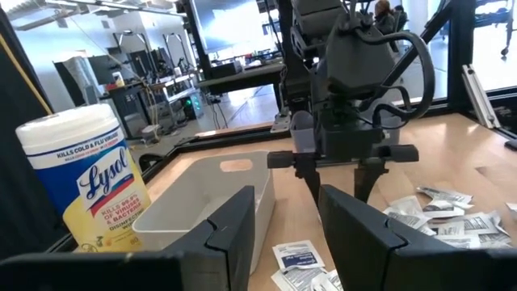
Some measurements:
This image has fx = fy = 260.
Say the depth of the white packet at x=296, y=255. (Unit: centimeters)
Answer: approximately 30.0 cm
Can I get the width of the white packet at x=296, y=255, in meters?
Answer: approximately 0.048 m
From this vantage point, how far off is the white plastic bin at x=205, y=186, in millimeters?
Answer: approximately 462 mm
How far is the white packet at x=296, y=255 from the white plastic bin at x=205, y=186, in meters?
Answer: approximately 0.221 m
